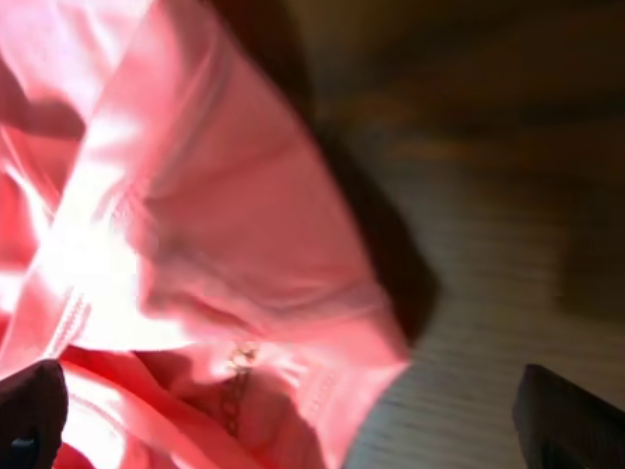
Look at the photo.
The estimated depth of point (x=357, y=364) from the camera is 10.8cm.
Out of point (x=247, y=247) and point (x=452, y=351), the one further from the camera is point (x=452, y=351).
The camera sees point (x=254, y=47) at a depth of 11.9cm.
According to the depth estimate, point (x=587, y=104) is 10.4cm from the camera.
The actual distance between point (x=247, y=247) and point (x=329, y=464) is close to 8.1cm.
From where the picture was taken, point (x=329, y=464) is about 14.1cm away.
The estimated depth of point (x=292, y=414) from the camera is 14.0cm.
